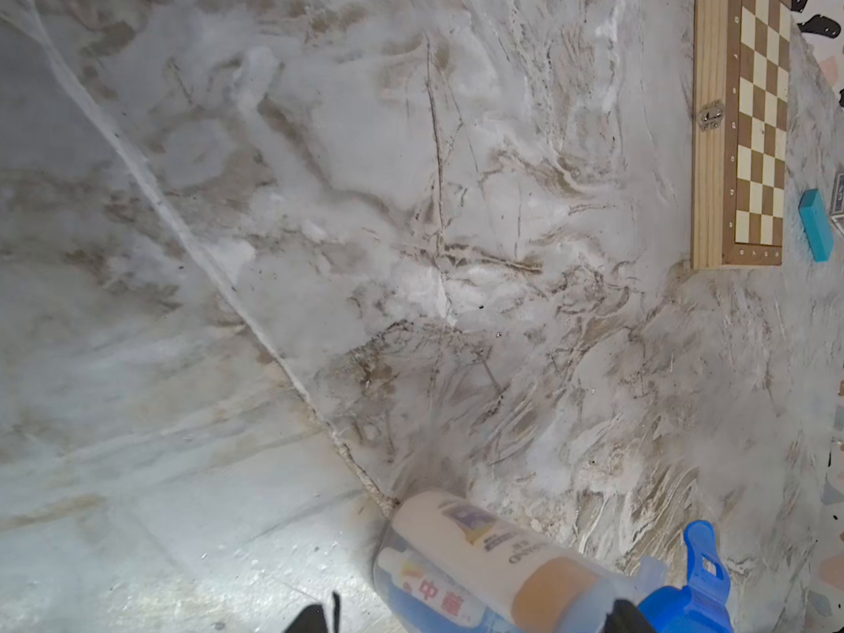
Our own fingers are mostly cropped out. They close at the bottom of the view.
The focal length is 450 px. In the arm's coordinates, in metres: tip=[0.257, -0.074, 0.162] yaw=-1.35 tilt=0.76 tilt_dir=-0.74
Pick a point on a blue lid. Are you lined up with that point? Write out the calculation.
Blue lid: pixel (688, 614)
Where the gripper would land if it went straight down: (280, 467)
Offset right in the picture ≈ 0.097 m
Offset up in the picture ≈ -0.034 m
Picture right, in the arm's axes = (cos(yaw), sin(yaw)) = (cos(-1.35), sin(-1.35)) = (0.219, -0.976)
Picture up, in the arm's axes = (-sin(yaw), cos(yaw)) = (0.976, 0.219)
Move = offset right * picture right + offset up * picture up = 0.097 * (0.219, -0.976) + (-0.034) * (0.976, 0.219) = (-0.012, -0.102) m
New position = tip + move = (0.257, -0.074) + (-0.012, -0.102) = (0.245, -0.176) m
Distance to move = sqrt((-0.012)^2 + (-0.102)^2) = 0.103 m
Lined up (within 0.02 m)? 0.103 >= 0.02, so no
